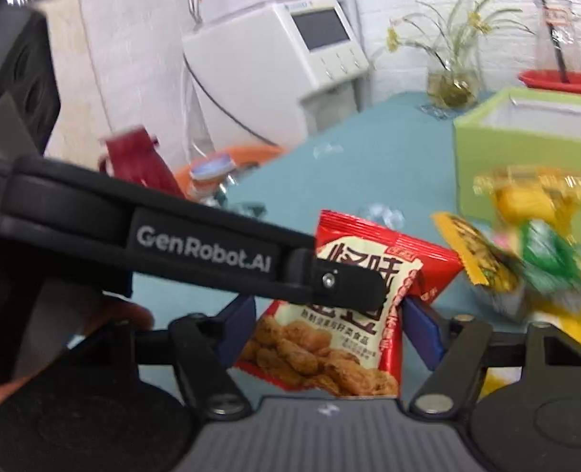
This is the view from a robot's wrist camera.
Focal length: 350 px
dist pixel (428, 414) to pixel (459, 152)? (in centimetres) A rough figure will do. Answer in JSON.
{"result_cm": 26}
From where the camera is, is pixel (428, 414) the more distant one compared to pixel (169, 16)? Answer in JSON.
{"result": false}
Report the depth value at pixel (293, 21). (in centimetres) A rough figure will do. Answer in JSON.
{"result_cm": 65}
